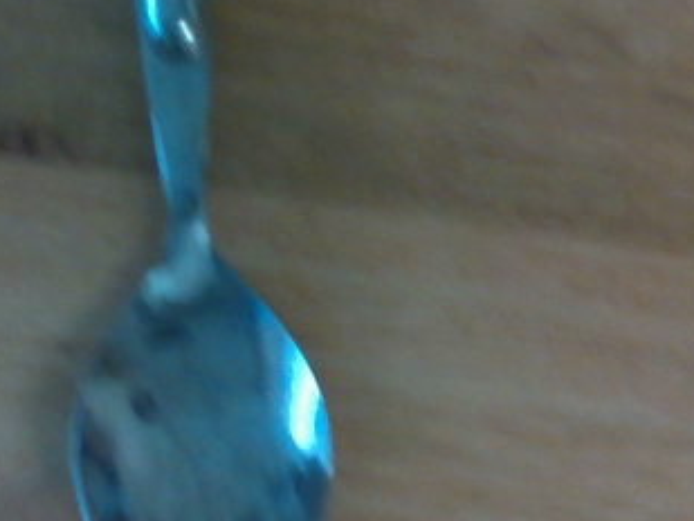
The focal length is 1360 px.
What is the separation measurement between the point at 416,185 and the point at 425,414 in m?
0.041

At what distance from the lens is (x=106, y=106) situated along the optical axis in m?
0.248

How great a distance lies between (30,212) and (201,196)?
0.032 metres

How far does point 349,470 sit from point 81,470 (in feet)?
0.152

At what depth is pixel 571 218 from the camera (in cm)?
24.8

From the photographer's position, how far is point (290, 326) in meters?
0.243

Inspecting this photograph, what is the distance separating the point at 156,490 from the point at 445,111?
0.282 ft

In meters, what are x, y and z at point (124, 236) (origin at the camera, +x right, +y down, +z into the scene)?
(-0.040, -0.004, 0.244)

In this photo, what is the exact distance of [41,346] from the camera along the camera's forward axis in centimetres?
24.0

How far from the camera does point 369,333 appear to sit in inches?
9.57

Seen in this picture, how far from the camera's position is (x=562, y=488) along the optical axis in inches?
9.47

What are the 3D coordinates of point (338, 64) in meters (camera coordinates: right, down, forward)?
(-0.002, -0.036, 0.251)

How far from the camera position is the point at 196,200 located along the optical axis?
24.1 centimetres

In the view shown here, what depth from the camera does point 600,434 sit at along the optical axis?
0.243 metres

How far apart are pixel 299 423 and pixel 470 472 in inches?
1.25

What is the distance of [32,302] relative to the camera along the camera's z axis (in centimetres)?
24.1

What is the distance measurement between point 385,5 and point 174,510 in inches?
3.93

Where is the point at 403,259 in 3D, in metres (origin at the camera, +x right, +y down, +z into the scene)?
(0.010, 0.000, 0.246)
